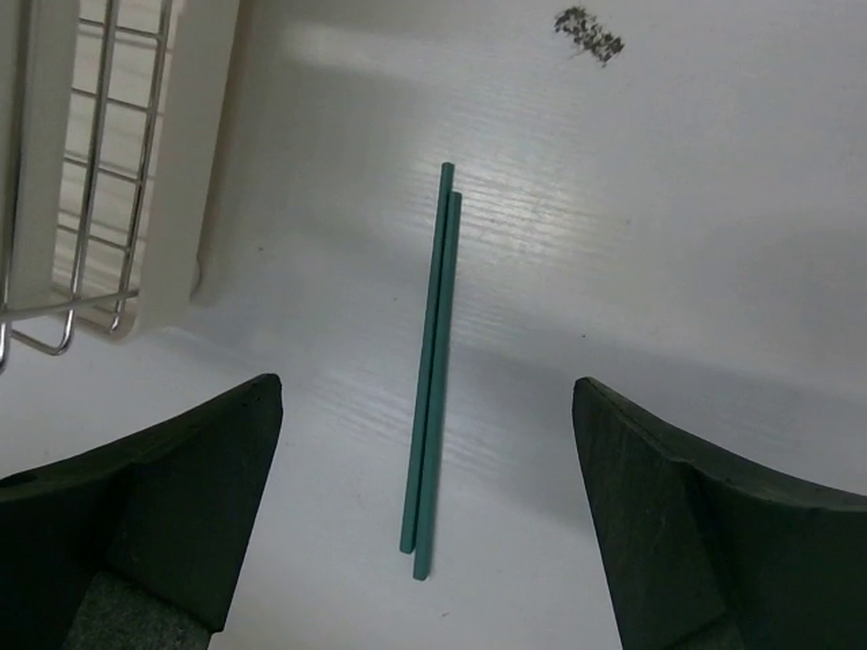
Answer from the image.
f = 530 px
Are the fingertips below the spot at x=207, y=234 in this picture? Yes
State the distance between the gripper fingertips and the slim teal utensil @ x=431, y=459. Approximately 11.6cm
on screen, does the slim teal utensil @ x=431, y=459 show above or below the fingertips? Below
